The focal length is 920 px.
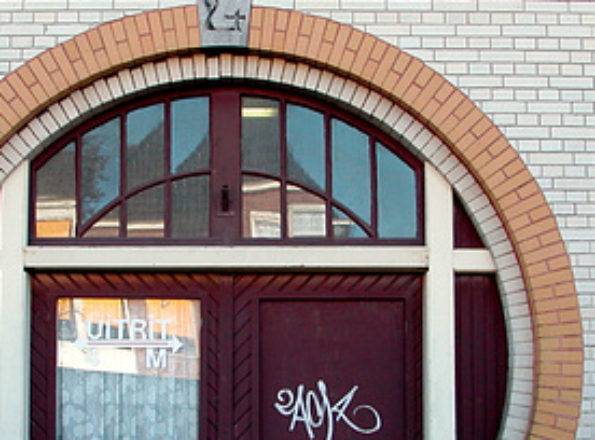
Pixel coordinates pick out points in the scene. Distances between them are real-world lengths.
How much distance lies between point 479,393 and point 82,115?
9.48ft

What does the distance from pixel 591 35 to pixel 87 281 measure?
3.32 meters

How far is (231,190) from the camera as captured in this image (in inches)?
218

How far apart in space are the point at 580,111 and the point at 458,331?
147 centimetres

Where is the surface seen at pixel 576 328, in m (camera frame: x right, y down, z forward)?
(1.58, 0.63, 5.33)

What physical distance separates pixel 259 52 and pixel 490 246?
1.78m

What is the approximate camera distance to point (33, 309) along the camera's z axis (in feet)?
17.8

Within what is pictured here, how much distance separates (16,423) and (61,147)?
169cm

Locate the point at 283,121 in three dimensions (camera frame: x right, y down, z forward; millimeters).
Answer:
(-90, -591, 5663)

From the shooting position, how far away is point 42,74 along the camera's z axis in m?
5.37

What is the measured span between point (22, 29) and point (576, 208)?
340 cm

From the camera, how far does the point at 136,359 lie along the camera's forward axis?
5.44 metres

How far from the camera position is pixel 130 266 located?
5.36 metres

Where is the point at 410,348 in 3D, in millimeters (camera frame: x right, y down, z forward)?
(672, 769, 5511)

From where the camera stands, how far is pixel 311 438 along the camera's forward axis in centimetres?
543

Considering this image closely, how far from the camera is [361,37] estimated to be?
217 inches

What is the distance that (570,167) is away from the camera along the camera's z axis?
5502mm

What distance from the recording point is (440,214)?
5.53 metres
